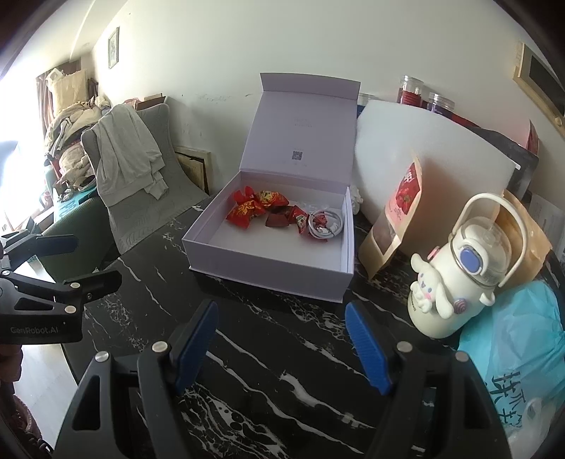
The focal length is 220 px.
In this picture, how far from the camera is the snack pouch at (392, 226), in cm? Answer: About 25.4 centimeters.
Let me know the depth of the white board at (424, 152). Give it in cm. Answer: About 26.3 centimeters.
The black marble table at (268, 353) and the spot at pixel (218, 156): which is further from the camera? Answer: The spot at pixel (218, 156).
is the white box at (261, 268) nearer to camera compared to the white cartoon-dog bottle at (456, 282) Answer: No.
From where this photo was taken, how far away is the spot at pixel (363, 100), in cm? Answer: About 41.9 centimeters.
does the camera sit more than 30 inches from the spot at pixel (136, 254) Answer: No.
